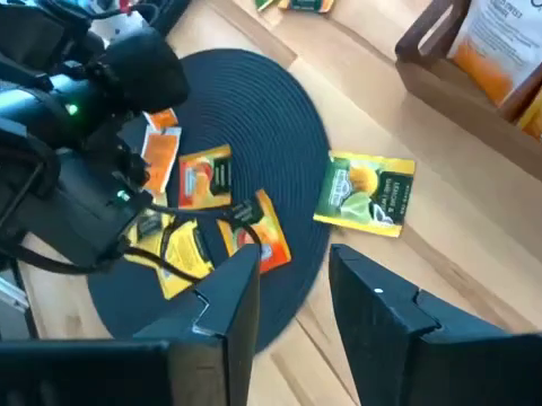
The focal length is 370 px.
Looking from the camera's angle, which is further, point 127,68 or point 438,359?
point 127,68

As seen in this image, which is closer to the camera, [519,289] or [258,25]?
[519,289]

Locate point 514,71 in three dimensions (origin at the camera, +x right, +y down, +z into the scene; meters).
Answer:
(0.164, -0.089, 0.246)

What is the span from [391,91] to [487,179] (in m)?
0.110

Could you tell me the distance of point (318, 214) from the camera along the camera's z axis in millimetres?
334

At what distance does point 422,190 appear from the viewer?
29.8 centimetres

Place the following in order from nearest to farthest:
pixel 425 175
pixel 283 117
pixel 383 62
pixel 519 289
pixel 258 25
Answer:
1. pixel 519 289
2. pixel 425 175
3. pixel 383 62
4. pixel 283 117
5. pixel 258 25

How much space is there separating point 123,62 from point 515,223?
30.9 centimetres

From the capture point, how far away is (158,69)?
0.282m

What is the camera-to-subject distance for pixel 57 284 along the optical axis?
0.538 metres

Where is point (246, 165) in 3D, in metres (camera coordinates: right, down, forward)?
(-0.026, -0.040, 0.389)

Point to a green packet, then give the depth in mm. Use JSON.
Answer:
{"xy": [365, 194], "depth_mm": 316}

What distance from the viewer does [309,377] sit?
321mm

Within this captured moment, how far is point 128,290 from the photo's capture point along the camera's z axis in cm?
45.4

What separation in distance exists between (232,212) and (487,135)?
23.9cm

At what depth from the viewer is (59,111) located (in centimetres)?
25.1

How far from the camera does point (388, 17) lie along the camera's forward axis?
336 mm

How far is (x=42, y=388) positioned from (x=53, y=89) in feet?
0.914
